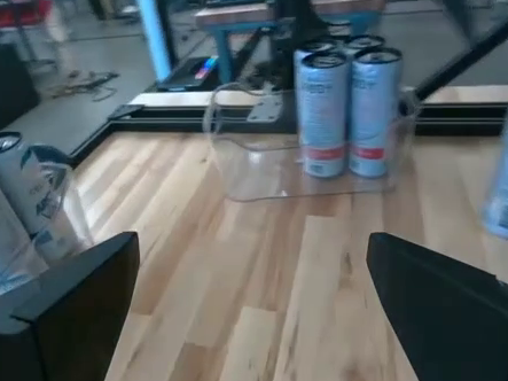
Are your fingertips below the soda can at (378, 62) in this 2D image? Yes.
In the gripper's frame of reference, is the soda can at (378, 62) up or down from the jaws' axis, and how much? Up: 43 millimeters.
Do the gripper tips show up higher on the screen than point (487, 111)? No.
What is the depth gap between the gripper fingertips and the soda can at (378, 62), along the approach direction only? About 339 millimeters.
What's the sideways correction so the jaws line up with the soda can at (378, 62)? Right: 161 millimeters.
